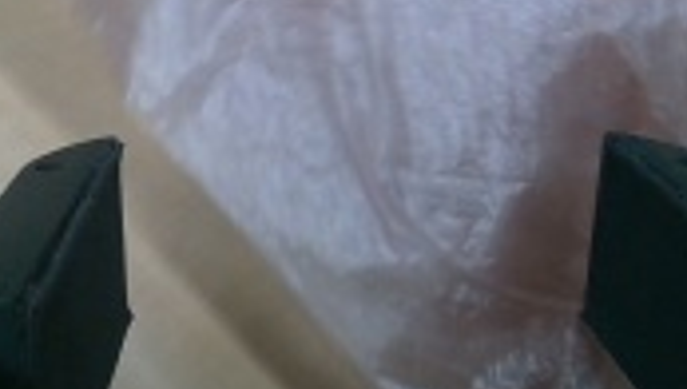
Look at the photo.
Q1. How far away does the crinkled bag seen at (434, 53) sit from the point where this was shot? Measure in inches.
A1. 4.2 in

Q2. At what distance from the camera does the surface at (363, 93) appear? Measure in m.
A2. 0.106 m

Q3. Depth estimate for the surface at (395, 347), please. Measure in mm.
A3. 98 mm

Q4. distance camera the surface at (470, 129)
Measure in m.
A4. 0.102 m

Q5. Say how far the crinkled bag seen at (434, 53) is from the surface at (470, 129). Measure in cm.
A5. 1.1 cm

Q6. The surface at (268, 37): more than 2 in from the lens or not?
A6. Yes

